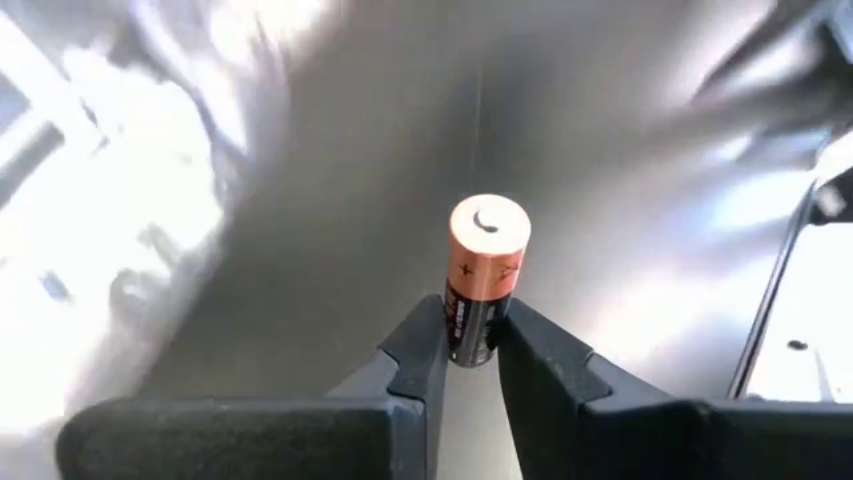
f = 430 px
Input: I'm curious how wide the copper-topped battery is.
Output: about 13 mm
